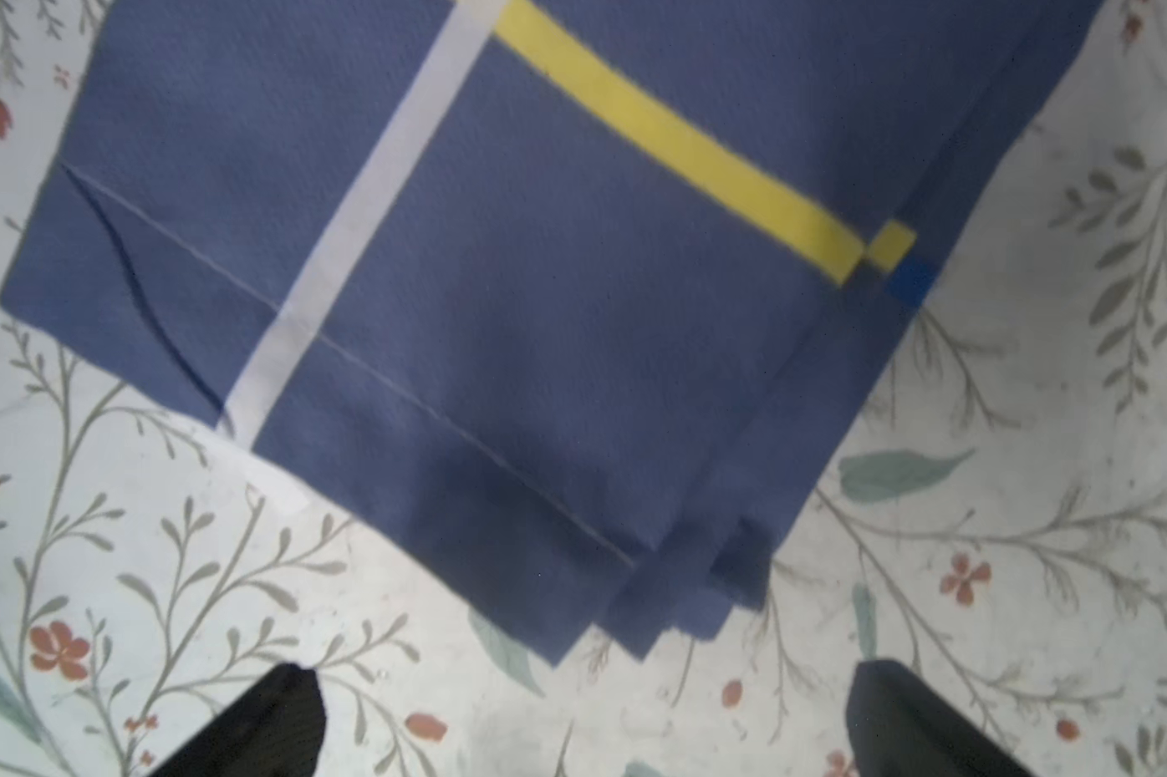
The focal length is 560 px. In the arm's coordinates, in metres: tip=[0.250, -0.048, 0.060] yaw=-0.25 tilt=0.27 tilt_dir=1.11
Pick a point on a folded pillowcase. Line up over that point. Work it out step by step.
Folded pillowcase: pixel (515, 262)
Going straight down, the gripper lands at: (569, 577)
Error right in the picture ≈ -0.011 m
Error up in the picture ≈ 0.065 m
Picture right, in the arm's axes = (cos(yaw), sin(yaw)) = (cos(-0.25), sin(-0.25)) = (0.969, -0.247)
Picture up, in the arm's axes = (-sin(yaw), cos(yaw)) = (0.247, 0.969)
Move = error right × picture right + error up × picture up = -0.011 × (0.969, -0.247) + 0.065 × (0.247, 0.969) = (0.005, 0.066) m
New position = tip + move = (0.250, -0.048) + (0.005, 0.066) = (0.255, 0.018) m
Distance to move = √(0.005² + 0.066²) = 0.066 m
Lined up before moving (within 0.02 m)? 0.066 ≥ 0.02, so no
